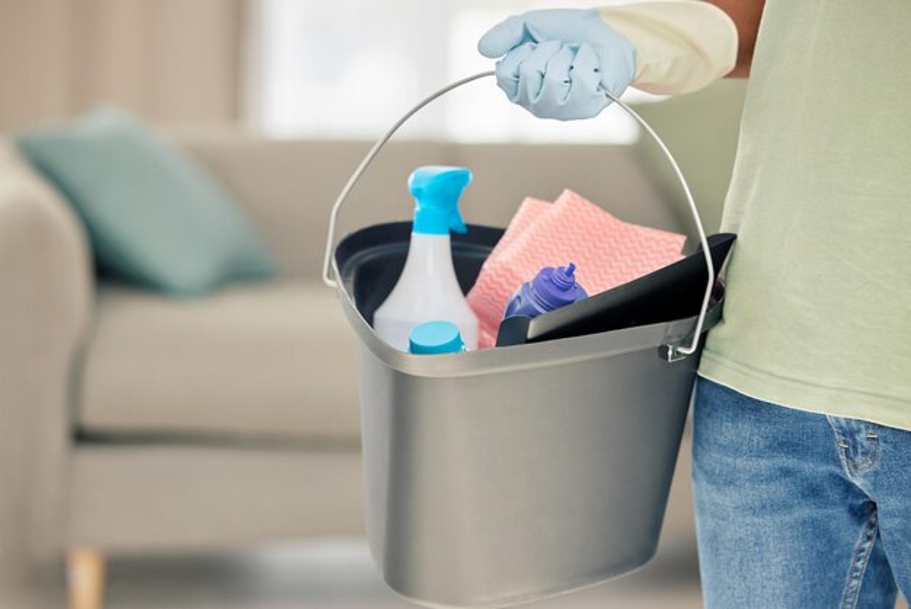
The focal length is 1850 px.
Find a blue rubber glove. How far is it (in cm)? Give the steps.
Pixel: (559, 61)
Edges: (478, 48), (635, 72)
Apparent span = sqrt((635 - 478)^2 + (72 - 48)^2) = 159 px
Actual span ≈ 12.3 cm
Distance from the camera = focal length * actual span / apparent span = 1850 * 12.3 / 159 = 143.1 cm
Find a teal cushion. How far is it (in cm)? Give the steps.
Pixel: (147, 206)
Edges: (40, 130), (255, 279)
Apparent span = sqrt((255 - 40)^2 + (279 - 130)^2) = 262 px
Actual span ≈ 45.9 cm
Distance from the camera = focal length * actual span / apparent span = 1850 * 45.9 / 262 = 324.1 cm
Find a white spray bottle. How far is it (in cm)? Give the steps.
Pixel: (430, 262)
Edges: (406, 350), (444, 166)
Apparent span = sqrt((444 - 406)^2 + (350 - 166)^2) = 188 px
Actual span ≈ 15.9 cm
Distance from the camera = focal length * actual span / apparent span = 1850 * 15.9 / 188 = 156.5 cm
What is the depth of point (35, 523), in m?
2.774
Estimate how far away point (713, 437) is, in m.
1.529
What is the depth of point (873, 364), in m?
1.450
